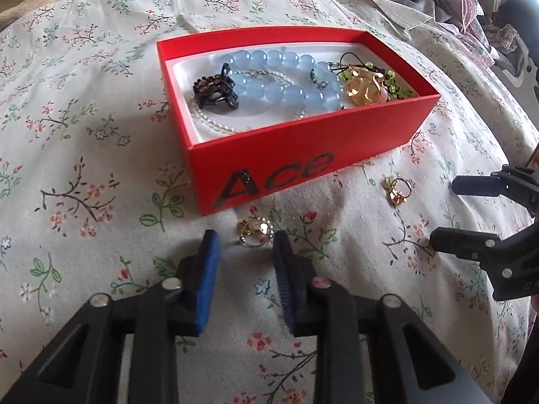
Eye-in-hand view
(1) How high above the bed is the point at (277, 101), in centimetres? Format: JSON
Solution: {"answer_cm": 4.0}
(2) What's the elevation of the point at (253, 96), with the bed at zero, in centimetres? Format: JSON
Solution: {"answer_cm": 3.8}
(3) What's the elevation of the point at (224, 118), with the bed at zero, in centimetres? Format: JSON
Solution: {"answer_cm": 3.6}
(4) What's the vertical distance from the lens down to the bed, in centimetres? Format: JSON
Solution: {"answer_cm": 12.1}
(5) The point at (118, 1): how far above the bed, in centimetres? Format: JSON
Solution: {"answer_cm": 2.3}
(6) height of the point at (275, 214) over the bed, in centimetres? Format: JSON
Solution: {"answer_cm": 0.0}
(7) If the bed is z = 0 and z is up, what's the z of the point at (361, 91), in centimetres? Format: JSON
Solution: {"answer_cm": 4.8}
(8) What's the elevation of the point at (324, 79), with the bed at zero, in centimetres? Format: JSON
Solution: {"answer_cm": 4.5}
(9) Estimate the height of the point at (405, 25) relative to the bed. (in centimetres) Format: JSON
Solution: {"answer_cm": 4.1}
